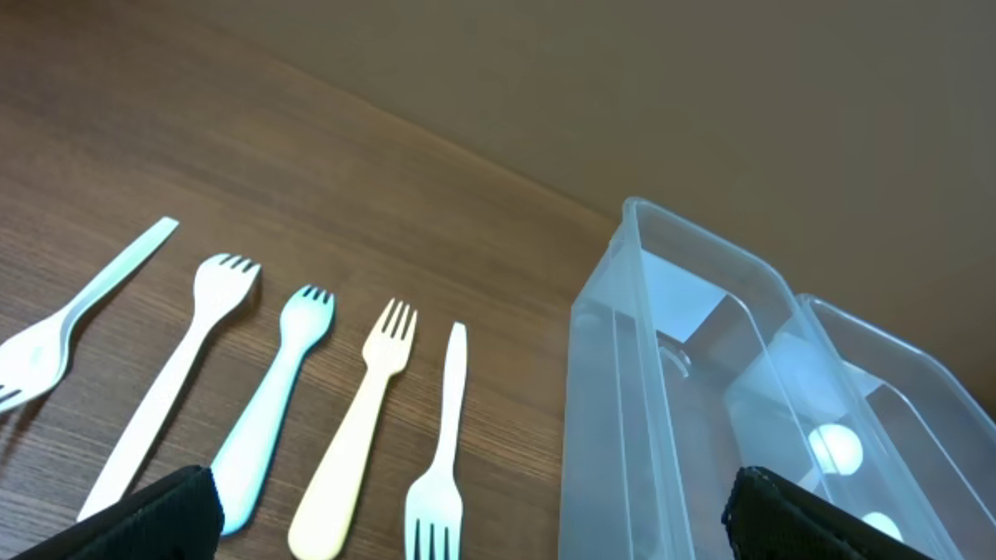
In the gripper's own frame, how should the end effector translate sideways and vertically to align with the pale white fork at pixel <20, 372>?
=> 183mm to the left and 48mm down
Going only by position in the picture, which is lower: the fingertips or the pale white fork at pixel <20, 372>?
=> the fingertips
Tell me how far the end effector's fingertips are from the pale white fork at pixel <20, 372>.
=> roughly 218mm
